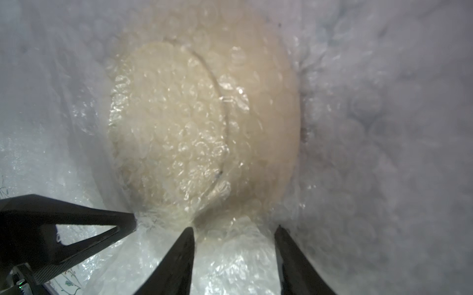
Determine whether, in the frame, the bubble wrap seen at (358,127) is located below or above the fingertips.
above

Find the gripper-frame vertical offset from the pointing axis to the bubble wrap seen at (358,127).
up by 6.1 centimeters

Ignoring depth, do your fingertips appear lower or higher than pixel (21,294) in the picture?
higher

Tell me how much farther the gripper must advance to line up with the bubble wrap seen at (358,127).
about 0.9 centimeters

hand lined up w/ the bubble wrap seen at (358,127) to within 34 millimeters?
no

